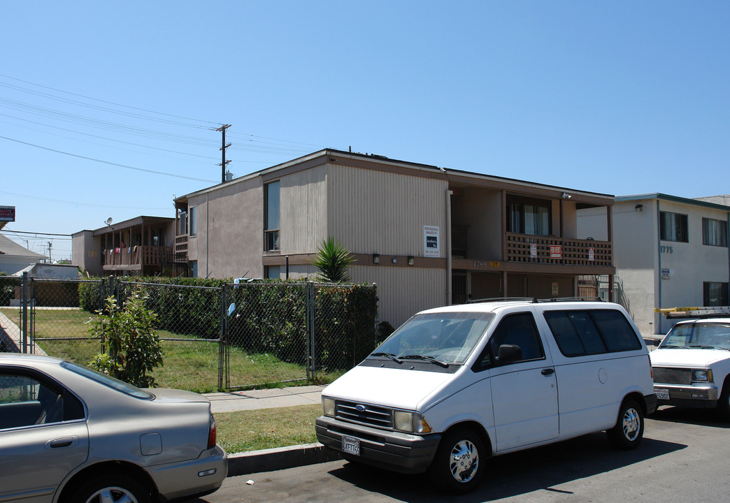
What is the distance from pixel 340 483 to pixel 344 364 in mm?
6210

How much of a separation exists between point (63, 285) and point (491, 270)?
2351 cm

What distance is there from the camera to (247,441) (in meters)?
7.03

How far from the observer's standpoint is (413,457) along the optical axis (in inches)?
212

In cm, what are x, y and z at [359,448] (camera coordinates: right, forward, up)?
(-5, 586, -196)

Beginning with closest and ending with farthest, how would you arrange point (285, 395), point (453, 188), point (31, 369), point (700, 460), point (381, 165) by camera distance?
point (31, 369)
point (700, 460)
point (285, 395)
point (381, 165)
point (453, 188)

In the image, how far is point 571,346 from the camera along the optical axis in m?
7.04

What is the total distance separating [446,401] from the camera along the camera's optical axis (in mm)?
5637

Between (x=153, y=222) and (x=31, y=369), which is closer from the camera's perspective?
(x=31, y=369)

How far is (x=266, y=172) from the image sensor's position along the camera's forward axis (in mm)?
18484

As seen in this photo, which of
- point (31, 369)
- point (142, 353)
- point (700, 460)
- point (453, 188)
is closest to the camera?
point (31, 369)

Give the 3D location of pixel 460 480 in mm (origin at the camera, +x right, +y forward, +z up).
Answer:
(925, 5695, -2226)

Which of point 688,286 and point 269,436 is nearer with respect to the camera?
point 269,436

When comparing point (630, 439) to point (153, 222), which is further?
point (153, 222)

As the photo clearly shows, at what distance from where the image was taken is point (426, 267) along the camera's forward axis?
1752 cm

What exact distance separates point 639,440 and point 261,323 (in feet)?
30.4

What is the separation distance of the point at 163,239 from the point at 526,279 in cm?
2062

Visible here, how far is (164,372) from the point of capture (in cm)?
1165

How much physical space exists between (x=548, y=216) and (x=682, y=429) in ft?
50.3

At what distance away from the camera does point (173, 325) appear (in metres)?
19.2

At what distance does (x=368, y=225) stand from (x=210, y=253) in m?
8.49

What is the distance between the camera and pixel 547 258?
21266 millimetres

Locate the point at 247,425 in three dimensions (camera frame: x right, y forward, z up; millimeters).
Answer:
(-1567, 7816, -2320)
